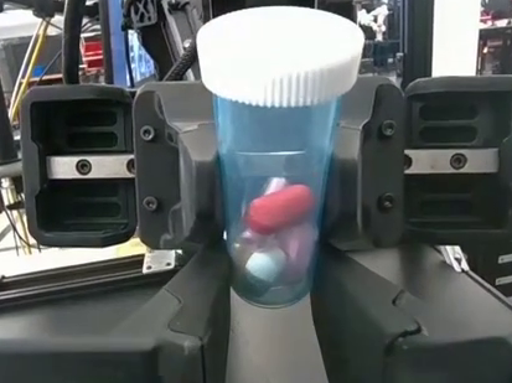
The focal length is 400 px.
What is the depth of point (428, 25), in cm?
54.6
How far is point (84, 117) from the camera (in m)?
0.156
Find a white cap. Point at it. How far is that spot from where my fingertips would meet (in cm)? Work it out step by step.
Where the fingertips would meet: pixel (271, 256), depth ~ 11.0 cm
White cap: pixel (278, 52), depth ~ 7.1 cm
Ahead = object depth - fingertip depth = 7.1 - 11.0 = -3.9 cm
Right of the fingertips ~ -0.2 cm
Down from the fingertips ~ -4.3 cm
Straight-line distance = sqrt(ahead**2 + right**2 + down**2) = sqrt((-3.9)**2 + (-0.2)**2 + (-4.3)**2) = 5.8 cm
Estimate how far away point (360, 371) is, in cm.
7.0
